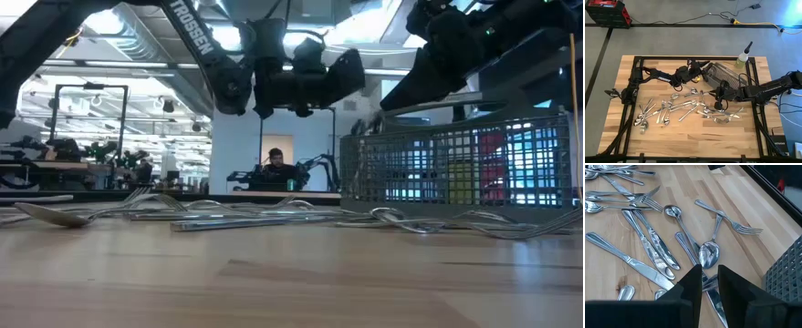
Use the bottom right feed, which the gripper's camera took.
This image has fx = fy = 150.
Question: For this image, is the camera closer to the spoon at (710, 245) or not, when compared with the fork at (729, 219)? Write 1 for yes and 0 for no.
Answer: 1

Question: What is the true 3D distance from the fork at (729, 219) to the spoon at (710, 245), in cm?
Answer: 11.0 centimetres

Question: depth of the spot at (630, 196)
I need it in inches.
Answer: 15.2 inches

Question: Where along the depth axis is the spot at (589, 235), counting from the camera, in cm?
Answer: 29.7 centimetres

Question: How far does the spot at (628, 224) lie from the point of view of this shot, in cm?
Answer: 32.7 centimetres

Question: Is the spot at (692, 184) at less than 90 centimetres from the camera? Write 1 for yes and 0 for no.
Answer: 1

